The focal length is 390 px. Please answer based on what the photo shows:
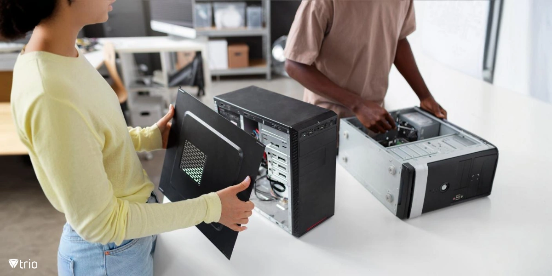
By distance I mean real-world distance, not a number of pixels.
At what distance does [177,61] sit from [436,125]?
368 cm

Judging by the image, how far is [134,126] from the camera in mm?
3254

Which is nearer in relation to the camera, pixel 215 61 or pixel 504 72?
pixel 504 72

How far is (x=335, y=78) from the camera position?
1429 mm

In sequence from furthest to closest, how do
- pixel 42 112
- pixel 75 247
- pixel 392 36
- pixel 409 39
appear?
pixel 409 39 → pixel 392 36 → pixel 75 247 → pixel 42 112

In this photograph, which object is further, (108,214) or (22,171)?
(22,171)

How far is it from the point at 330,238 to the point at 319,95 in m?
0.62

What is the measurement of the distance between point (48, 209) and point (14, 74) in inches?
81.9

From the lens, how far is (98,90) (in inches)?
27.8

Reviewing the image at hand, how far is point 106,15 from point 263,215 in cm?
63

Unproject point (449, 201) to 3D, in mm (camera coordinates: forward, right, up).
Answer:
(1092, 483, -176)

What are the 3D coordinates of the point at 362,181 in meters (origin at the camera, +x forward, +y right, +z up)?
(1.21, 0.27, -0.13)

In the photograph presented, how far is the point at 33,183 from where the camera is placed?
2705mm

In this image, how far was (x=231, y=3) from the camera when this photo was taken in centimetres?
429

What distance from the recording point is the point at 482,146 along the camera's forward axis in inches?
42.9

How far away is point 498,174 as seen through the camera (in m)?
1.28

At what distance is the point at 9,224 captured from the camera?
225 cm

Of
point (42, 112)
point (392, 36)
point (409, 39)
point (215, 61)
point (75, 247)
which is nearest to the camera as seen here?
point (42, 112)

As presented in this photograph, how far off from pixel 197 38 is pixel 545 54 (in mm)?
2852

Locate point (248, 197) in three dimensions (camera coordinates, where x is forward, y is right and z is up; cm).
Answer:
(80, -6, -12)

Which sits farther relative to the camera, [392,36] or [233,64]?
[233,64]

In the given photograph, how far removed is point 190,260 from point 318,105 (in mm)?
794

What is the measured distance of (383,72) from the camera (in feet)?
4.87
